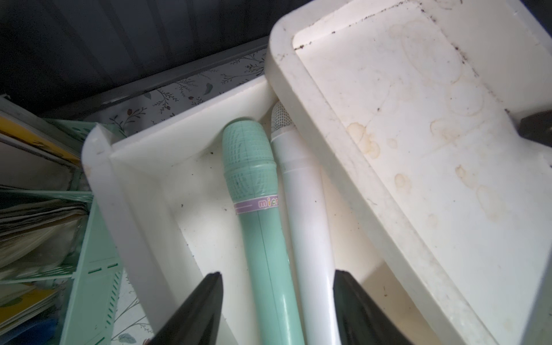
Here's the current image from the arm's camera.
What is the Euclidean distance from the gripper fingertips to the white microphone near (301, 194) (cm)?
6.7 centimeters

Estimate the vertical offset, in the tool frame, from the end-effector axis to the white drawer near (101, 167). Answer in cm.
up: 3.9 centimeters

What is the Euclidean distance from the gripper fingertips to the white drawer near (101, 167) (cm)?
11.8 centimeters

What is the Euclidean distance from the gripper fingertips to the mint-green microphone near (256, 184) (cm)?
6.4 centimeters

